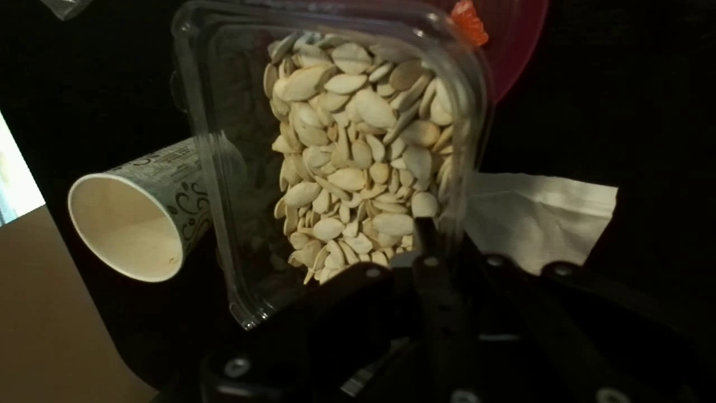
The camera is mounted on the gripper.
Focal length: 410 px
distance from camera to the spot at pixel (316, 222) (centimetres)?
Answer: 20.2
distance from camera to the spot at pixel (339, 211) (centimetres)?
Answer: 19.6
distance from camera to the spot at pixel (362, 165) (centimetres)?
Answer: 17.9
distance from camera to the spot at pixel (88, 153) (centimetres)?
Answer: 41.2
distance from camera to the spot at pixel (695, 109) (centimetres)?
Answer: 25.5
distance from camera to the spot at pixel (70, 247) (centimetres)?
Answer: 50.0
